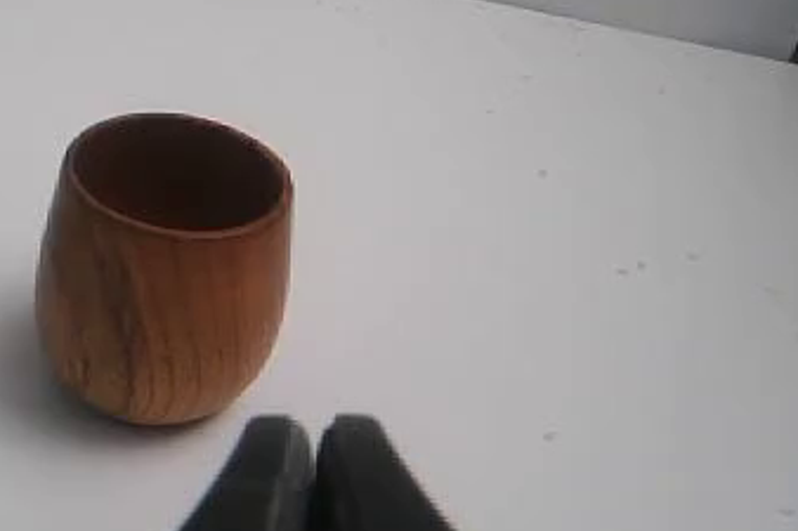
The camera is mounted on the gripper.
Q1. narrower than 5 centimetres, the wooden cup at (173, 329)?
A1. no

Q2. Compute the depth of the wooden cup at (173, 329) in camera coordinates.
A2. 324 millimetres

